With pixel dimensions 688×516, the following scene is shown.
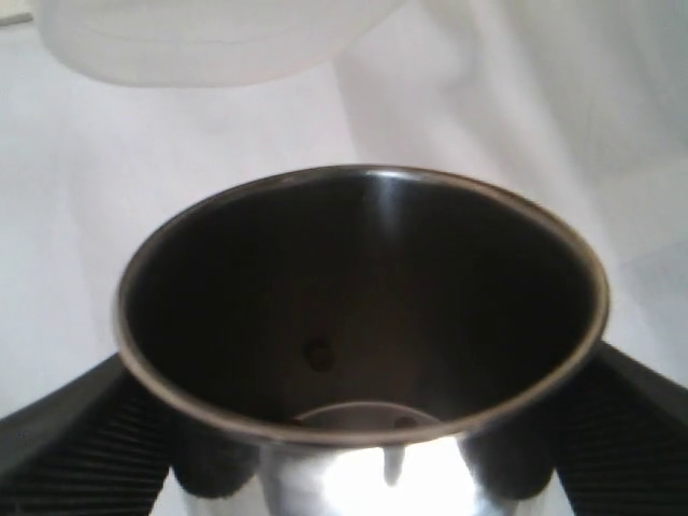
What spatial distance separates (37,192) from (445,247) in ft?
1.07

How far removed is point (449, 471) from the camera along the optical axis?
0.230 feet

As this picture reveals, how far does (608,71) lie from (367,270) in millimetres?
451

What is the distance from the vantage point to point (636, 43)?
19.69 inches

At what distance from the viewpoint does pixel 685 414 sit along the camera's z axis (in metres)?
0.08

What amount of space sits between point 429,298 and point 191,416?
0.07 metres

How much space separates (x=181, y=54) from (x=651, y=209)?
16.08 inches

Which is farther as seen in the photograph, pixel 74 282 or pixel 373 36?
pixel 373 36

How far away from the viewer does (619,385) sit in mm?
86

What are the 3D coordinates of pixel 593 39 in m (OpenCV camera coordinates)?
(0.229, -0.181, 0.490)

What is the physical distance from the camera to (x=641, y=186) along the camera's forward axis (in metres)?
0.47

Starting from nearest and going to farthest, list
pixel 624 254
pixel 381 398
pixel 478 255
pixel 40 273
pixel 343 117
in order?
pixel 478 255, pixel 381 398, pixel 40 273, pixel 343 117, pixel 624 254

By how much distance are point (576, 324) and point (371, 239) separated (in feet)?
0.17

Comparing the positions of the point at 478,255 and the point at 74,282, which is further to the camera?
the point at 74,282

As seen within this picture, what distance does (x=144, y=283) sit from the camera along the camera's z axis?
0.10 metres

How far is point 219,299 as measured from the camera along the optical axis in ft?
0.40

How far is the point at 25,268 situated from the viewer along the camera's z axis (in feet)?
1.16

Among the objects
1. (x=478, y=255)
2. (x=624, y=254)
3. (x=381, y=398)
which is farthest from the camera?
(x=624, y=254)

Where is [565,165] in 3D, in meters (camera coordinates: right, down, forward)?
(0.192, -0.062, 0.459)

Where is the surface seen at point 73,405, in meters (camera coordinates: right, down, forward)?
(-0.040, 0.025, 0.079)

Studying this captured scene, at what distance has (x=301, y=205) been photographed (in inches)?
5.05

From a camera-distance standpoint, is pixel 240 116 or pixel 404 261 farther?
pixel 240 116

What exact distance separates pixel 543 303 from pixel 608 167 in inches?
16.20
